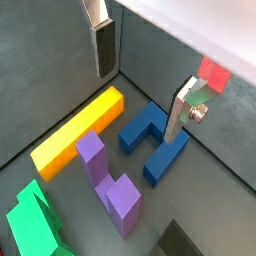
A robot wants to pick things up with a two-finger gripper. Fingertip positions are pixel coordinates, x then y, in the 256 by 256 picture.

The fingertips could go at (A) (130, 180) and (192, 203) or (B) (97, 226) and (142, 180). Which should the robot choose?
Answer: B

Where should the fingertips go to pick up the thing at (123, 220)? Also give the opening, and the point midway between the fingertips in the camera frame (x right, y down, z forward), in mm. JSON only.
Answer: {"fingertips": [[100, 232], [144, 182]], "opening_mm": 75, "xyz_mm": [-1, 76, 206]}

